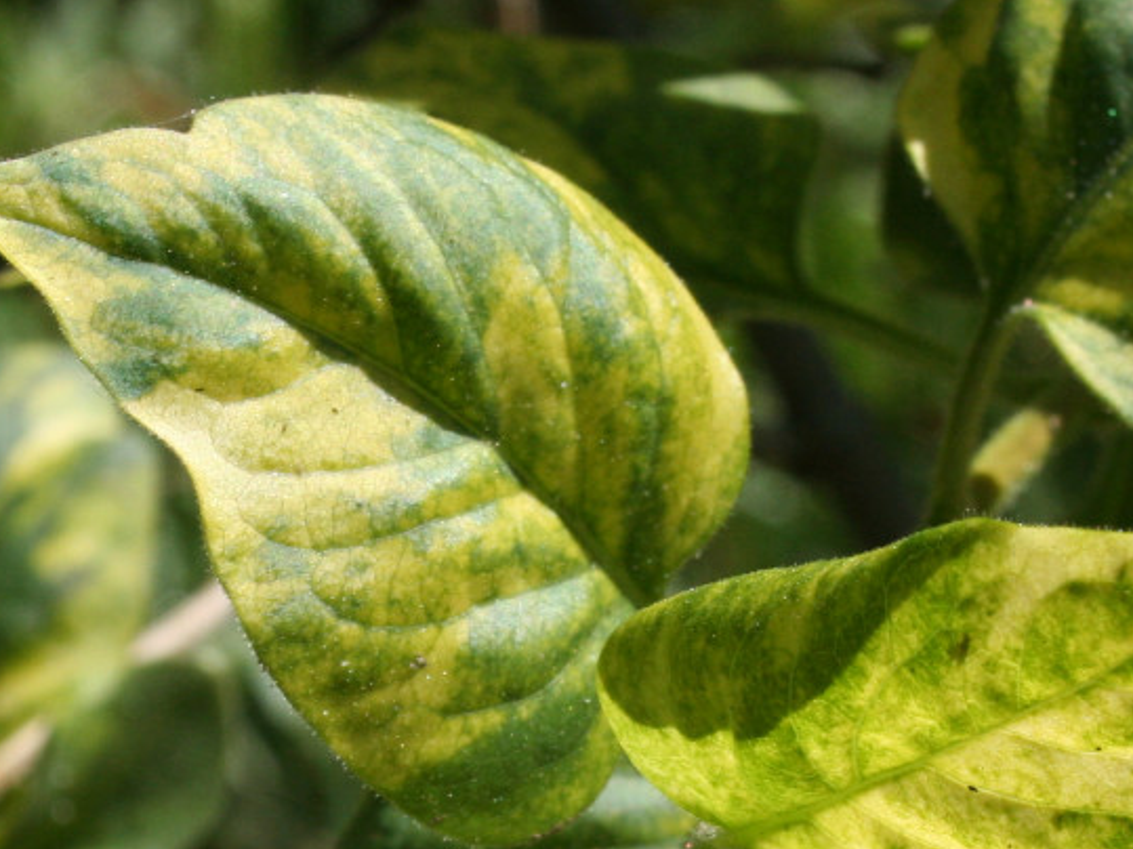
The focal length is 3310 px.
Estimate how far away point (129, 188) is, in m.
0.222
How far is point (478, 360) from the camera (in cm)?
23.9
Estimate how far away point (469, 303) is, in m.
0.239
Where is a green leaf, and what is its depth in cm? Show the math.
Pixel: (392, 419)
Endpoints: (146, 135), (610, 768)
Size in pixels = √((610 − 146)² + (768 − 135)²) = 785 px
Actual size ≈ 5.6 cm
Distance = focal length × actual size / size in pixels = 3310 × 5.6 / 785 = 23.6 cm
